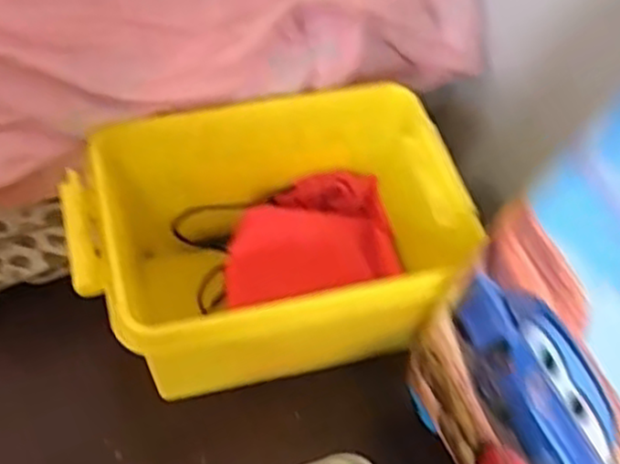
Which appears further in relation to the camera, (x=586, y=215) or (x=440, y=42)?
(x=440, y=42)

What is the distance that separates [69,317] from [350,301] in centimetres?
34.5

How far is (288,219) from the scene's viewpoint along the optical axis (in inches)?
23.97

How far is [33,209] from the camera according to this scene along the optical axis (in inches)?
24.14

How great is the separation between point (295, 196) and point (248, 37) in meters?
0.159

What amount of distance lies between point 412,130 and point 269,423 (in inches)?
12.75

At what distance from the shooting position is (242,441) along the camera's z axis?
718mm

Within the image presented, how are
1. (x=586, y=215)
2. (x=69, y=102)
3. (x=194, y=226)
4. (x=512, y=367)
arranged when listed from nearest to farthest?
1. (x=586, y=215)
2. (x=512, y=367)
3. (x=69, y=102)
4. (x=194, y=226)

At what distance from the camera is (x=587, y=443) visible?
365 millimetres

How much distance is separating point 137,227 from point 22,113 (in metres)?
0.159

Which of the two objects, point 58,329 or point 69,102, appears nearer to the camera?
point 69,102

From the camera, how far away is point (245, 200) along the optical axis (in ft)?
2.168

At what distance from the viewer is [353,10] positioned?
1.868 ft

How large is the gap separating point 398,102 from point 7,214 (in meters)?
0.343

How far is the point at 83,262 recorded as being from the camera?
48.1cm

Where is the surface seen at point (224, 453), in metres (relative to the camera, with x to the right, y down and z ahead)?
(-0.088, 0.227, 0.717)

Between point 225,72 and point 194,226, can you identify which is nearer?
point 225,72

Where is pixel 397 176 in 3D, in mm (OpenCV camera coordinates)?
(74, -47, 627)

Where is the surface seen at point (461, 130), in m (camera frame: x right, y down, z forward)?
(0.161, -0.108, 0.798)

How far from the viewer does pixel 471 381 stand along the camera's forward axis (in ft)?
1.492

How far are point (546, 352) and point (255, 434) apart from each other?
1.344ft

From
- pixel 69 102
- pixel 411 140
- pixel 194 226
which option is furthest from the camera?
pixel 194 226

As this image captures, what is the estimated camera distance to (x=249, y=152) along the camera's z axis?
62.4cm
